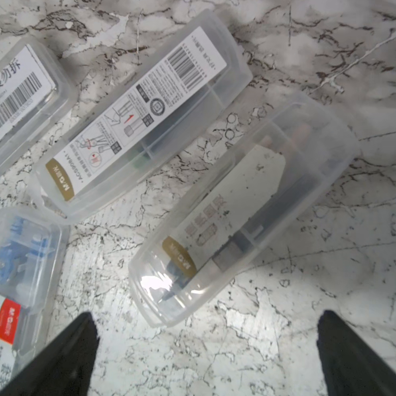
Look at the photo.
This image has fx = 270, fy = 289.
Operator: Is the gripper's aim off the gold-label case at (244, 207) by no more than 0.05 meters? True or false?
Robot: true
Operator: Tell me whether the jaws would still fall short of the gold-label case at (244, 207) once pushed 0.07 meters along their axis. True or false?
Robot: false
